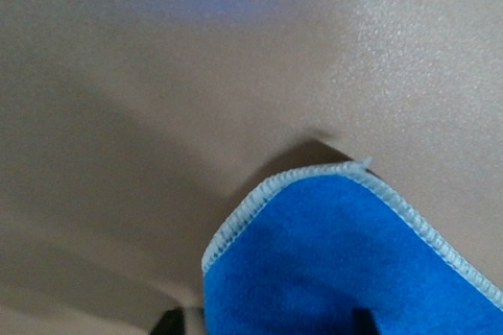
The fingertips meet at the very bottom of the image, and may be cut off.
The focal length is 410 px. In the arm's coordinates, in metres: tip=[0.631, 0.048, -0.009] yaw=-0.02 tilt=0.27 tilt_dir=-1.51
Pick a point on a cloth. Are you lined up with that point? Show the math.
Cloth: pixel (376, 291)
Spot straight below the gripper: (269, 323)
Offset right in the image ≈ 0.039 m
Offset up in the image ≈ 0.024 m
Image right, in the arm's axes = (cos(yaw), sin(yaw)) = (cos(-0.02), sin(-0.02)) = (1.000, -0.020)
Image up, in the arm's axes = (-sin(yaw), cos(yaw)) = (0.020, 1.000)
Move = offset right · image right + offset up · image up = 0.039 · (1.000, -0.020) + 0.024 · (0.020, 1.000) = (0.039, 0.023) m
Target = tip + move = (0.631, 0.048) + (0.039, 0.023) = (0.670, 0.071) m
Distance to move = √(0.039² + 0.023²) = 0.045 m
Lined up (within 0.02 m)? 0.045 ≥ 0.02, so no
